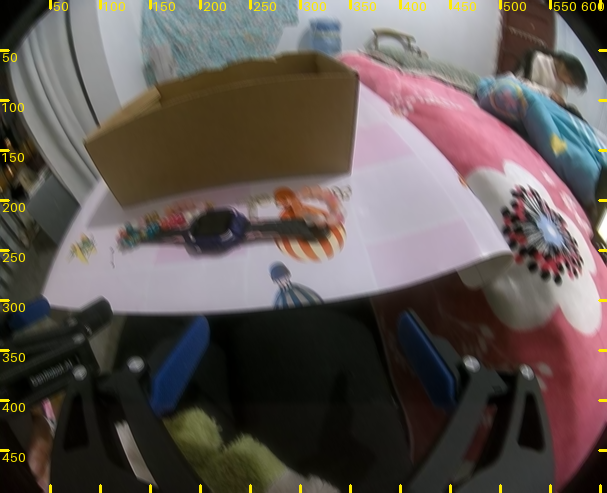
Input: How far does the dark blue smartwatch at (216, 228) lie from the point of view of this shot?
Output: Somewhere near 19.1 centimetres.
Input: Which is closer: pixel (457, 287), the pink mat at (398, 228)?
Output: The pink mat at (398, 228) is nearer the lens.
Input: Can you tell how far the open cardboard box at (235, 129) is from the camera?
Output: The open cardboard box at (235, 129) sits about 18.7 centimetres away.
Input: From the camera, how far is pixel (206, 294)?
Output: Pixel (206, 294) sits about 17.2 centimetres away.
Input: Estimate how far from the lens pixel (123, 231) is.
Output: Estimated at 20.6 centimetres.
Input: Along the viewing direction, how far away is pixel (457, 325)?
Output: I'd say 24.1 centimetres.
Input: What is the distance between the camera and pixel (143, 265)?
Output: Roughly 19.0 centimetres from the viewpoint.
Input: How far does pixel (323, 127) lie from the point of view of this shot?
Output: The camera is 19.5 centimetres from pixel (323, 127).
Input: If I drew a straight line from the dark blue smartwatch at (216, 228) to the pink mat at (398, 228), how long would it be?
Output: ~15.8 centimetres
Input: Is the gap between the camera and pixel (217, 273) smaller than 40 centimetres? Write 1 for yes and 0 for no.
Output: 1
